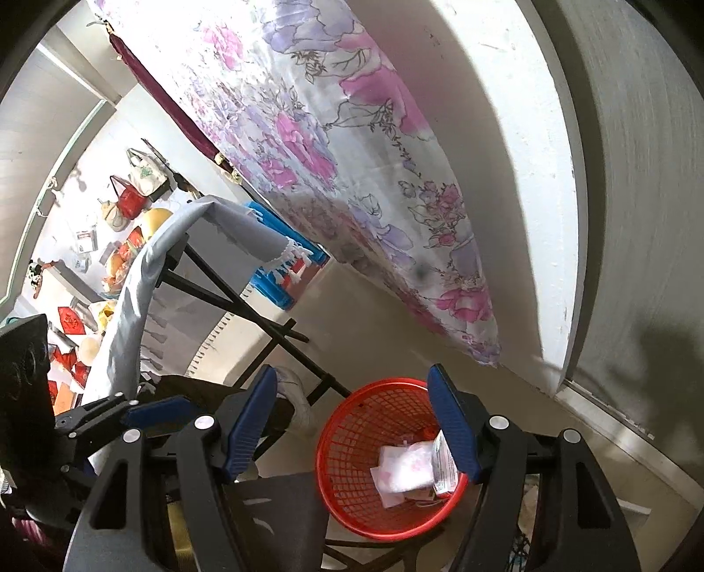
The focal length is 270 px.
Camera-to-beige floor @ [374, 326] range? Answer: About 99.7 cm.
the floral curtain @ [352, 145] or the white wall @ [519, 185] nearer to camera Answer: The floral curtain.
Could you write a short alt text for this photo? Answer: A robot gripper with open jaws hangs above a room with a flowery curtain, a basket on the floor and a cloth draped over a folding frame.
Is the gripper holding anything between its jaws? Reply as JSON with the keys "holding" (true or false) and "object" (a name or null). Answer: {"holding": false, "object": null}
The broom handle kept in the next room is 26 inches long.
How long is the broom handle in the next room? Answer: The broom handle in the next room is 26 inches long.
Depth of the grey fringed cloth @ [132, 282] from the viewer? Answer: About 23.9 cm.
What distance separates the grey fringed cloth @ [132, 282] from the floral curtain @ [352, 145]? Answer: About 28.2 cm.
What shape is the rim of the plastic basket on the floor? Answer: The rim of the basket is round.
